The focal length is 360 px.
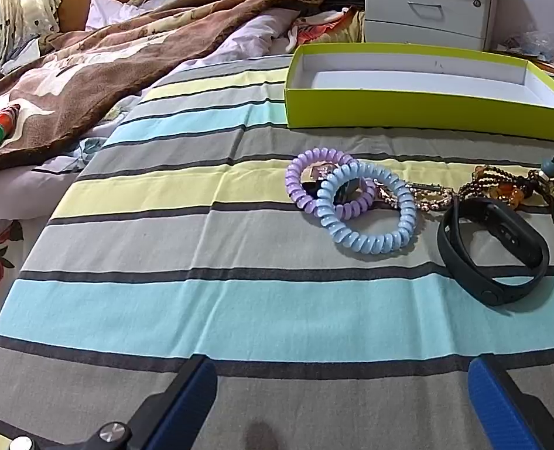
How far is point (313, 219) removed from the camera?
0.205 meters

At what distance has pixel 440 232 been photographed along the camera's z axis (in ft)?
0.557

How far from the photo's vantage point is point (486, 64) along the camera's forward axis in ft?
1.125

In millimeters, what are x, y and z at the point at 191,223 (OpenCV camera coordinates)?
(-53, -2, 218)

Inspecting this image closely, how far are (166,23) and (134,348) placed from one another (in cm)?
123.9

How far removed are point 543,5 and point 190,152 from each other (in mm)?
1470

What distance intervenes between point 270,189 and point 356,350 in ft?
0.396

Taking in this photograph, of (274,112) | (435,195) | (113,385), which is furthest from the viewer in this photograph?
(274,112)

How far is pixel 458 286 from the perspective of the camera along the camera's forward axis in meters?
0.157

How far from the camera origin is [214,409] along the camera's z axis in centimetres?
13.1

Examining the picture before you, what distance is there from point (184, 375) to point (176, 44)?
0.964m

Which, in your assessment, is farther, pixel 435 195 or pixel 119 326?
pixel 435 195

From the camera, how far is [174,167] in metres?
0.268

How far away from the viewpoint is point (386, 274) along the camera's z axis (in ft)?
0.556

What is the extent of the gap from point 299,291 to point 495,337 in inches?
3.74

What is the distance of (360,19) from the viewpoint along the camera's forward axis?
1.041 meters

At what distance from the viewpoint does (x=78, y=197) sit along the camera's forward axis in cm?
26.5

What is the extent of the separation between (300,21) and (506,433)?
3.664 ft

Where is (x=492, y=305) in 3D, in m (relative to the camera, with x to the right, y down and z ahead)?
(0.101, 0.037, 0.145)

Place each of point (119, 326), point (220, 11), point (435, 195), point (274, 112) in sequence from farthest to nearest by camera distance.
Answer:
1. point (220, 11)
2. point (274, 112)
3. point (435, 195)
4. point (119, 326)

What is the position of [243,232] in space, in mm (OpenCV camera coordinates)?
(-19, 4, 205)

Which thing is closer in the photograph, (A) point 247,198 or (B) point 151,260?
(B) point 151,260

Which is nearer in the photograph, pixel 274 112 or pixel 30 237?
pixel 274 112
